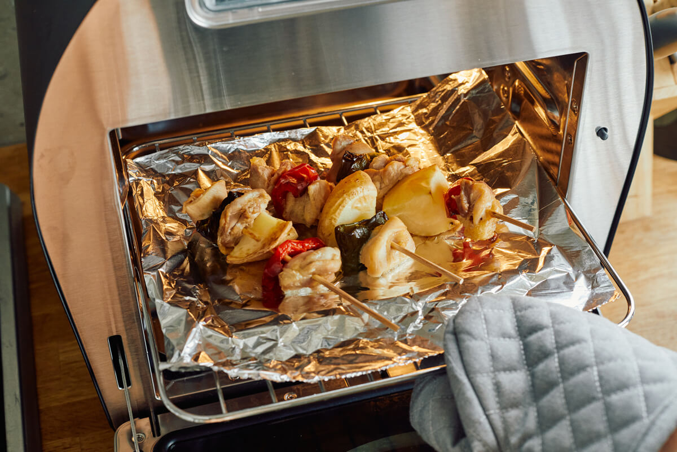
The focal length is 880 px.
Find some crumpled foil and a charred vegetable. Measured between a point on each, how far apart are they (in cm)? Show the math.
Crumpled foil: at (407, 296), depth ≈ 57.1 cm
Charred vegetable: at (356, 240), depth ≈ 58.6 cm
Offset across the image ≈ 4.9 cm
Depth offset = 58.6 − 57.1 = 1.5 cm
Distance = √(offset across the image² + depth offset²) = √(4.9² + 1.5²) = 5.1 cm
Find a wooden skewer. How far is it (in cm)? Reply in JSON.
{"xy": [355, 302], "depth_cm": 54.7}
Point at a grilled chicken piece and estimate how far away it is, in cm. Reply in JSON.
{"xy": [240, 217], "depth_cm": 59.9}
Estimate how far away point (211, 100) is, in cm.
51.0
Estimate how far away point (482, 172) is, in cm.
67.4
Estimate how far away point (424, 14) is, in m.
0.51
